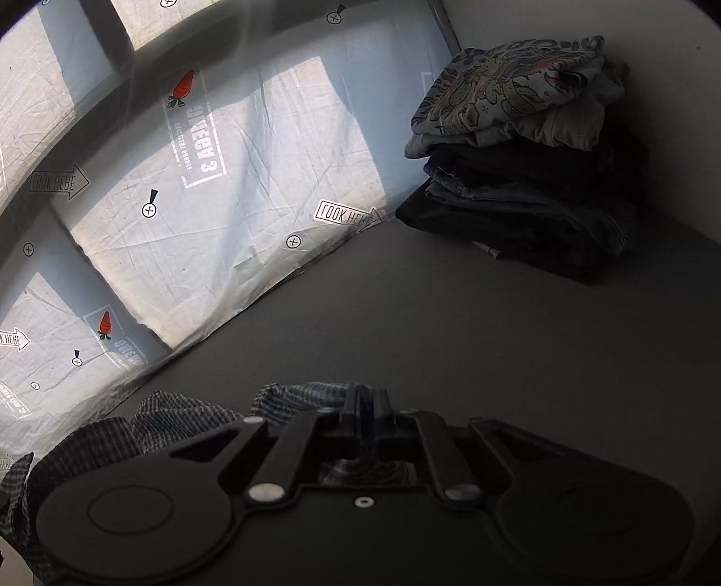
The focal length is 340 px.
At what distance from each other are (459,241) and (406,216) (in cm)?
9.7

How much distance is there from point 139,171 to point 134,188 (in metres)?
0.03

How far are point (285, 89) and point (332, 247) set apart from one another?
0.32 m

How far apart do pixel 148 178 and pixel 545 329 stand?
63.5 centimetres

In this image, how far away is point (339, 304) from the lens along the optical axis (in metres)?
0.51

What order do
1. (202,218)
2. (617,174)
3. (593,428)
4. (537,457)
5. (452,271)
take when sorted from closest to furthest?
(537,457) < (593,428) < (617,174) < (452,271) < (202,218)

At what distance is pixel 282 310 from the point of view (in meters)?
0.58

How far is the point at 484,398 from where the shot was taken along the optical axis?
11.21 inches

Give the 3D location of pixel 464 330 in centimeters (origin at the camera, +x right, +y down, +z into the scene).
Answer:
(10.5, 1.8, 35.7)

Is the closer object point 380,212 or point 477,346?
point 477,346

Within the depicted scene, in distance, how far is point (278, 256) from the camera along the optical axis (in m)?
0.65

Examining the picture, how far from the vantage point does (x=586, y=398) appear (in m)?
0.23

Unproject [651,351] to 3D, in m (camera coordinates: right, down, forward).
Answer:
(0.257, 0.034, 0.222)

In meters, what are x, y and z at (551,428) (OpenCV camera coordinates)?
(0.149, 0.093, 0.233)

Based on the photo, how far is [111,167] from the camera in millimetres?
415

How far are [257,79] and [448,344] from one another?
0.53 metres

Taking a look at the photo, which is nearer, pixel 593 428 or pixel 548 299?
pixel 593 428

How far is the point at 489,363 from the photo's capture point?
310 millimetres

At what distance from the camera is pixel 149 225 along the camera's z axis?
1.648ft

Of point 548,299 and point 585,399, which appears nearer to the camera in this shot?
point 585,399

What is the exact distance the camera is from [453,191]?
0.44 m

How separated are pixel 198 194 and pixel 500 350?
539 mm

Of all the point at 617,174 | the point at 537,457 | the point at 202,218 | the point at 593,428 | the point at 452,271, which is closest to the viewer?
the point at 537,457
